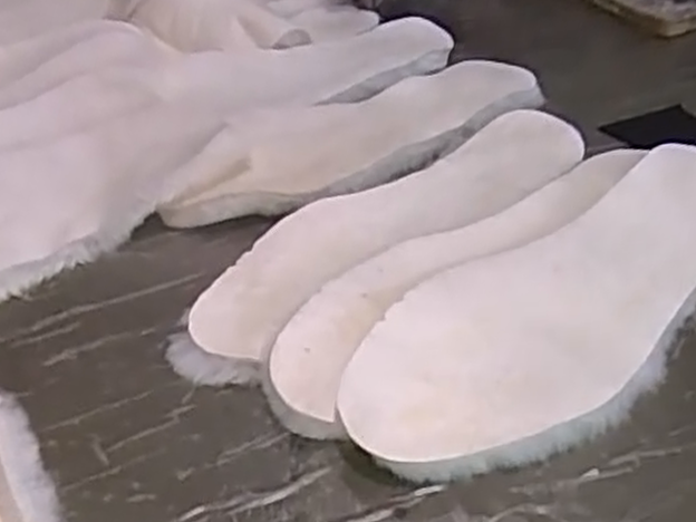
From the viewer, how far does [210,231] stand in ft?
1.660

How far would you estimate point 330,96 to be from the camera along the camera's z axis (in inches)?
23.72

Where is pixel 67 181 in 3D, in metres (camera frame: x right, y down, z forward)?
(-0.158, -0.045, 0.508)

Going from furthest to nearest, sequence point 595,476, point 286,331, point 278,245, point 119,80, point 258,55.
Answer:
point 258,55 → point 119,80 → point 278,245 → point 286,331 → point 595,476

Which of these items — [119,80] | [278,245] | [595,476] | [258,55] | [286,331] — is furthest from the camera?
[258,55]

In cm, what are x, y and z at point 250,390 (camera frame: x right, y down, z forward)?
(-4.4, 5.9, 40.7)

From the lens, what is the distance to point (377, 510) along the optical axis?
0.353m

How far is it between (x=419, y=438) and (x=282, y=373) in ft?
0.233

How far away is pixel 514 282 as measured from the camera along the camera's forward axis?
1.354ft

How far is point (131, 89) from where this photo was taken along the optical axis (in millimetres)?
561

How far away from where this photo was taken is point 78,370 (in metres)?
0.424

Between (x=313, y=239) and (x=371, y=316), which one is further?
(x=313, y=239)

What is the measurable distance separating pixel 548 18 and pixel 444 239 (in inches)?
14.49

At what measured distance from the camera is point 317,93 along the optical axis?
60.3cm

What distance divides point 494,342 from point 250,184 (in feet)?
0.622

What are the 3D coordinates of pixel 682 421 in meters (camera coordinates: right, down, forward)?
(0.143, 0.069, 0.377)

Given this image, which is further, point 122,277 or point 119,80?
point 119,80

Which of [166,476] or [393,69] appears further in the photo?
[393,69]

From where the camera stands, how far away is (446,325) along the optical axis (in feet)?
1.279

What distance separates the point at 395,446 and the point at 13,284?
230 millimetres

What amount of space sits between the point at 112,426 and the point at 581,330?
0.212 m

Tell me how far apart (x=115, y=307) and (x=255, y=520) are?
154 millimetres

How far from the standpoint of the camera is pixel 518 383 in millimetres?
371
